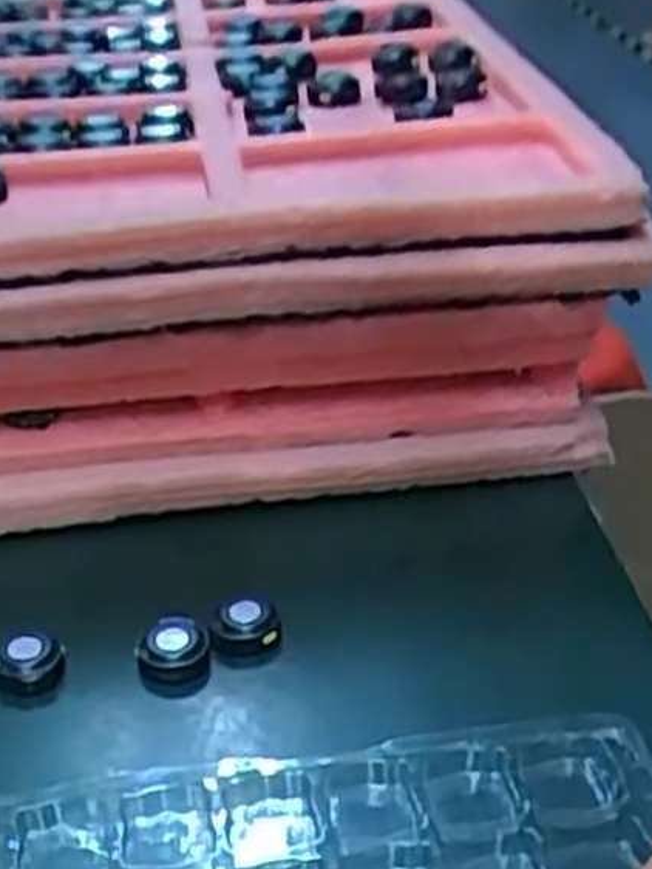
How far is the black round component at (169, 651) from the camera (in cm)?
48.5
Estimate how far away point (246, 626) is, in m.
0.487
